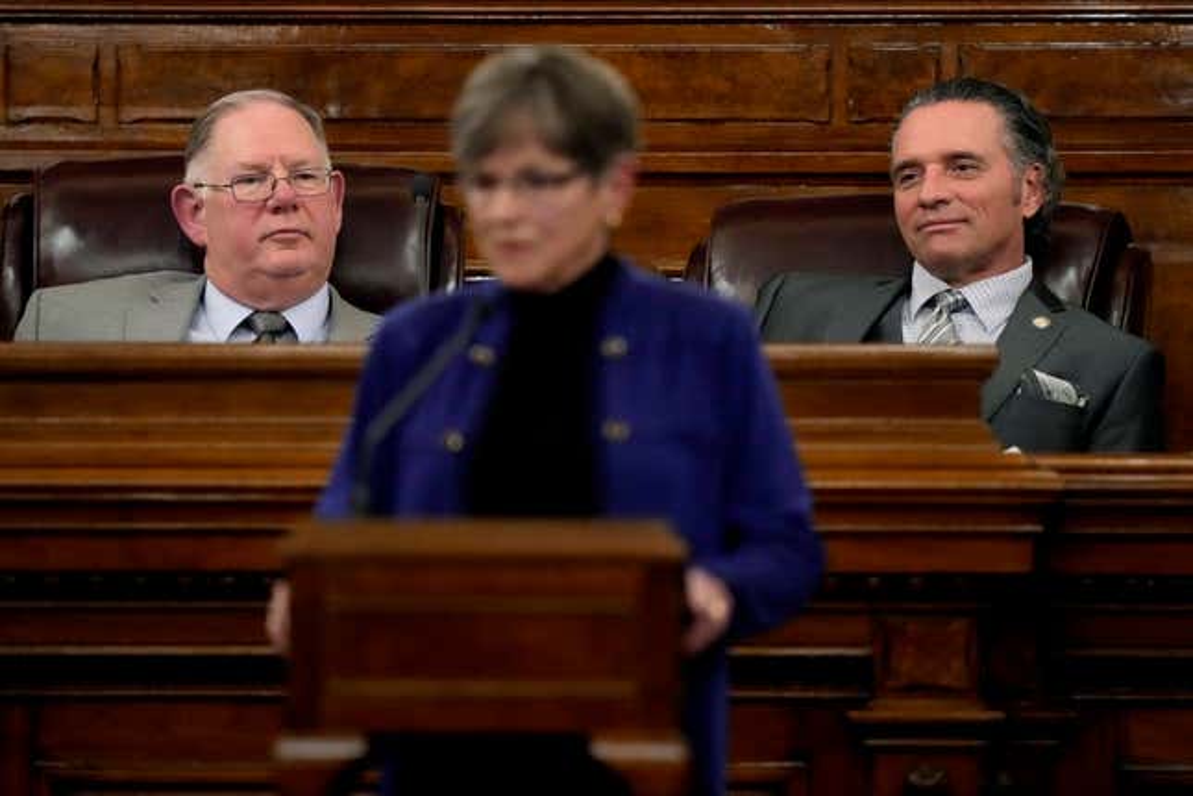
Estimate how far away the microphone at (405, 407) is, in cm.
689.1
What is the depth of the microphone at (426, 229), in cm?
838.6
